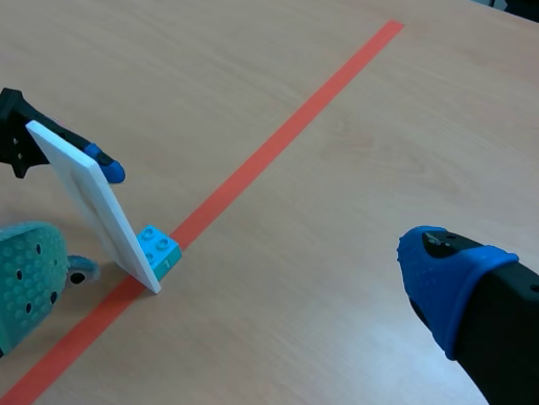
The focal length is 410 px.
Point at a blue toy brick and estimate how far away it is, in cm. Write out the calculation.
Position in the image: (162, 249)
Endpoints: (149, 225), (170, 268)
Apparent size = √((170 - 149)² + (268 - 225)²) = 48 px
Physical size ≈ 3.9 cm
Distance = focal length · physical size / apparent size = 410 · 3.9 / 48 = 33.3 cm
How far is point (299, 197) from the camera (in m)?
0.367
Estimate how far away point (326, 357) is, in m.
0.296
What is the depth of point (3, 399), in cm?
28.2
